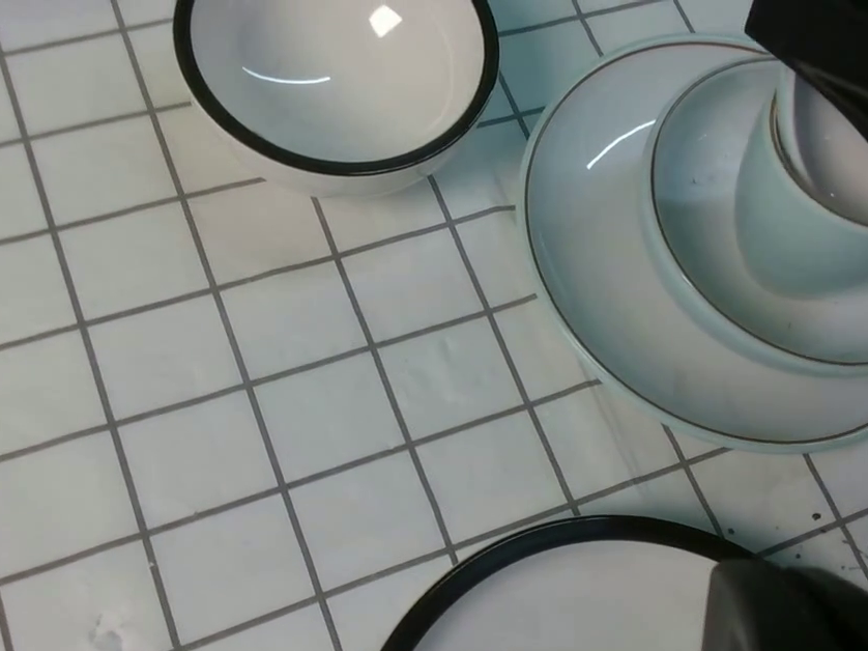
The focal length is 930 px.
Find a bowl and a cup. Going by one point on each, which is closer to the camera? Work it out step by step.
Bowl: at (339, 84), depth ≈ 36.1 cm
Cup: at (818, 252), depth ≈ 32.1 cm
Depths: 32.1 < 36.1
Closer: cup
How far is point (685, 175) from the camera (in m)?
0.371
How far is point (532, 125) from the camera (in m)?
0.390
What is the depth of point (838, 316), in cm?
36.7
